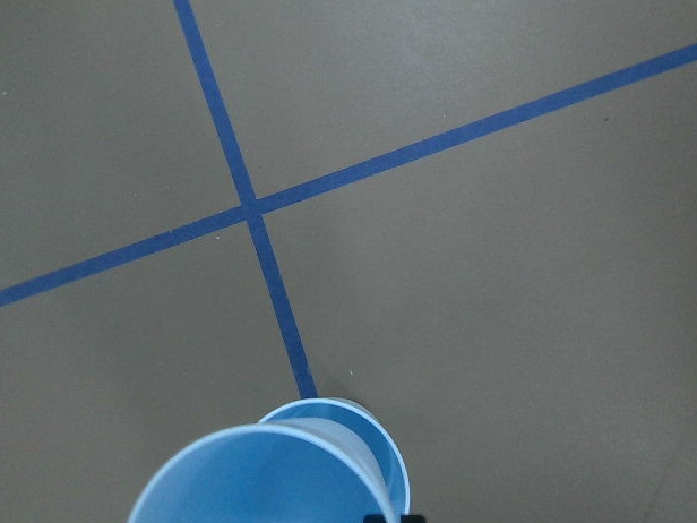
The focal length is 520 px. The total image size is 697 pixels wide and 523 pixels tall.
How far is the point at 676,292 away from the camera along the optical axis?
29.2 cm

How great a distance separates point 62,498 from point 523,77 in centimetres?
37.0

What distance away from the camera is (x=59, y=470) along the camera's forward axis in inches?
12.12

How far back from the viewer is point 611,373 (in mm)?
290

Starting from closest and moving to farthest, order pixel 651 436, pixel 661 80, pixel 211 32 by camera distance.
pixel 651 436 → pixel 661 80 → pixel 211 32

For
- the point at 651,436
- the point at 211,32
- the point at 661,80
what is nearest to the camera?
the point at 651,436

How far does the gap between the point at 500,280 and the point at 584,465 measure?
0.363 ft

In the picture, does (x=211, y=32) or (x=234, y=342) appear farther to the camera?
(x=211, y=32)

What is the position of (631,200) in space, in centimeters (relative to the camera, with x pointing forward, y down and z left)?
(30.0, -3.5, -16.3)

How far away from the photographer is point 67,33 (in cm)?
34.1

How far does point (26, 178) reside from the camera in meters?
0.332

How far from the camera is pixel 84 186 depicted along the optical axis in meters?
0.328

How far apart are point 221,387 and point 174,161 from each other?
142mm

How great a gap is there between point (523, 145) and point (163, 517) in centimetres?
26.3

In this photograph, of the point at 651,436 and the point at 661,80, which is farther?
the point at 661,80

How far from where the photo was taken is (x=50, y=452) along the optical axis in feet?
1.016

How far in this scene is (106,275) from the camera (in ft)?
1.049

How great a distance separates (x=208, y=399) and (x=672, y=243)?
28.1cm

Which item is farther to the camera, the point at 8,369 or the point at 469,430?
the point at 8,369

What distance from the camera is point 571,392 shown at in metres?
0.291

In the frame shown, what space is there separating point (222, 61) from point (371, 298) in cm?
17.7

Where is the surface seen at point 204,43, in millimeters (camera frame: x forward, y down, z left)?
(332, -139, 92)

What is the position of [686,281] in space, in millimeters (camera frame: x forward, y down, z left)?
(292, 11, -190)
